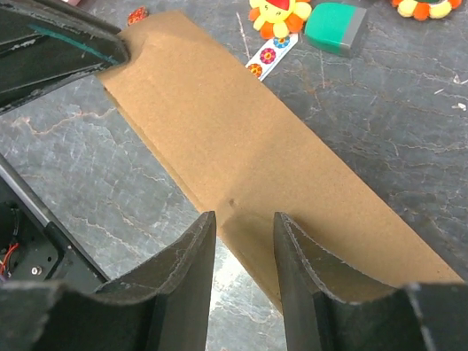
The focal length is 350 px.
How far off is the plain brown corrugated cardboard box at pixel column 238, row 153 from whoever took this picture (millimetres)?
=> 164
How far do the fingertips need to slide left or right to match up with the plain brown corrugated cardboard box (millimetres)?
=> 3 to the left
